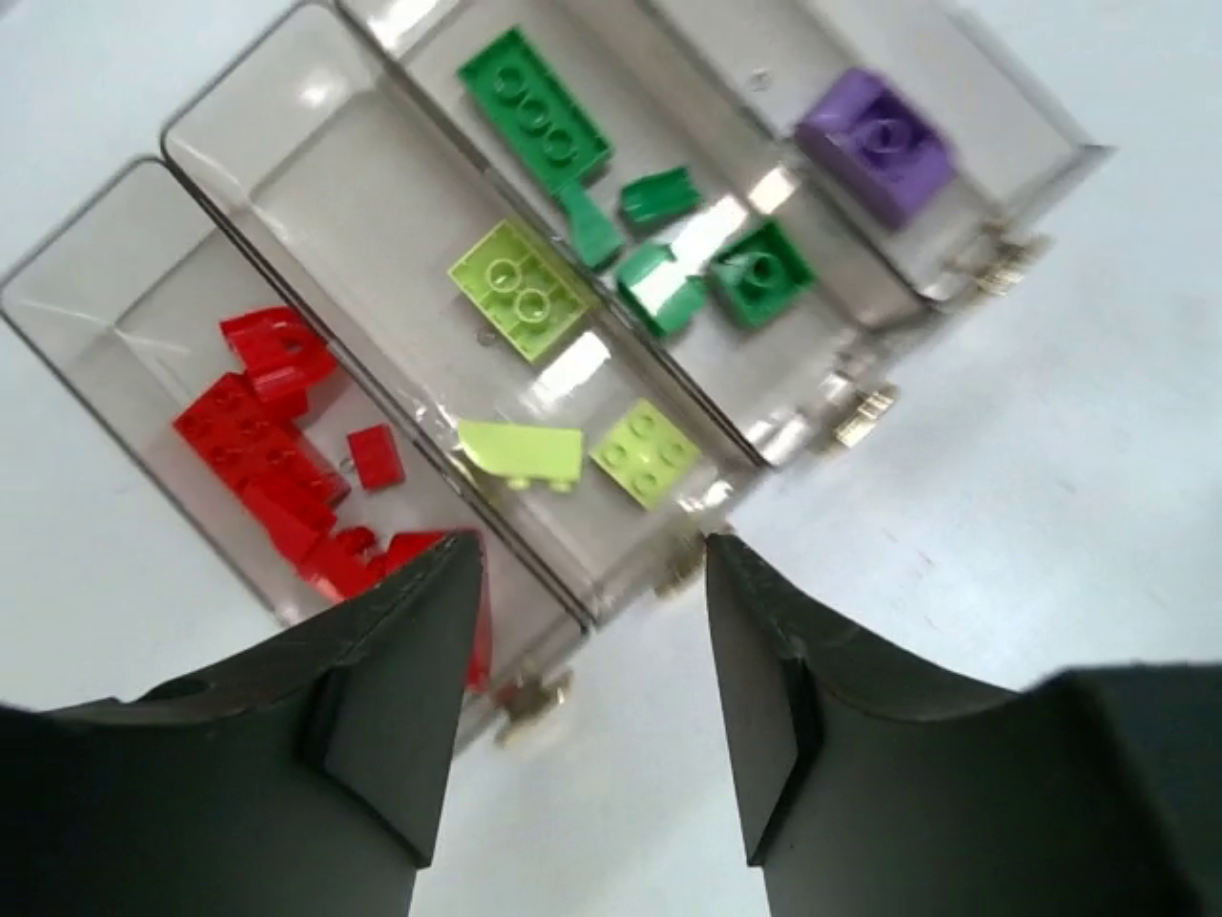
If a robot told to pick up whichever of the green brick at (510, 81) or the purple brick at (863, 132) is on the right grabbed the wrong one, which did it grab?
the green brick
If a pointer landed on the green brick at (510, 81) when it was meant for the purple brick at (863, 132), which direction would correct it, left or right?
right
